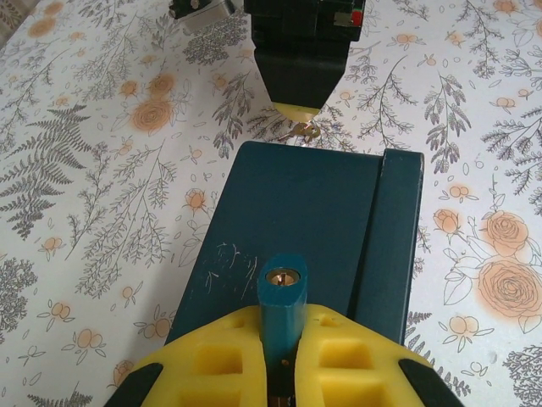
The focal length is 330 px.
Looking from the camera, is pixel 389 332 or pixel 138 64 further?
pixel 138 64

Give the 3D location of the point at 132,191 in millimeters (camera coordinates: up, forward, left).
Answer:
(11, 301, 124)

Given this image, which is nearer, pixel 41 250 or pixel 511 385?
pixel 511 385

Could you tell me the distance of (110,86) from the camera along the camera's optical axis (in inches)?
14.77

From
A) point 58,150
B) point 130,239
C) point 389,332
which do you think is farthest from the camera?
point 58,150

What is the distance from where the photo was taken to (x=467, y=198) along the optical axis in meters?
0.25

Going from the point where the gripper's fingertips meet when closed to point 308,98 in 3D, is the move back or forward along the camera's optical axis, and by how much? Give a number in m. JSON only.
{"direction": "forward", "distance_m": 0.127}

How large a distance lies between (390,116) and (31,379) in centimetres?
35.2

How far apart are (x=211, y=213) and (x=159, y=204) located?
4.9 cm

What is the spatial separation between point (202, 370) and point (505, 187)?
0.27 m

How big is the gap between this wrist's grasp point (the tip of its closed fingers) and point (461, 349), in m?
0.17

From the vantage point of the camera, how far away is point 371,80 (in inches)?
12.51

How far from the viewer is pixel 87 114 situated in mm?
359

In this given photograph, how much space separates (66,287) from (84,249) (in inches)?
1.27

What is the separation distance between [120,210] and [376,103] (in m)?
0.25

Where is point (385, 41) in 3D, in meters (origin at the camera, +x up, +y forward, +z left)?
(0.166, 0.339, -0.120)

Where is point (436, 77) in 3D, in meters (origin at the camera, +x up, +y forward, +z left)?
(0.118, 0.308, -0.157)

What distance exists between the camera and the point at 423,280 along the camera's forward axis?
0.23 m

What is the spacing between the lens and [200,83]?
0.35 meters

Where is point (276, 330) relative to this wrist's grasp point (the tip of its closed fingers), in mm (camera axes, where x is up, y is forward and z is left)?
(8, -24, 0)

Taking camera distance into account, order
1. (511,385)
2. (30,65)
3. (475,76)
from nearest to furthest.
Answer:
(511,385)
(475,76)
(30,65)

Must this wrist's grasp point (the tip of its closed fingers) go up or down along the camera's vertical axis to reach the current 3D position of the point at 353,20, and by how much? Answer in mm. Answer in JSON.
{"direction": "up", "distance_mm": 131}

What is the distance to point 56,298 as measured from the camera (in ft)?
0.87

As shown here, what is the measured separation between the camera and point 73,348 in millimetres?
244

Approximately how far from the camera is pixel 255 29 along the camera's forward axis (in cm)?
19.9

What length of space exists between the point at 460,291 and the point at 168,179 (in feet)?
0.81
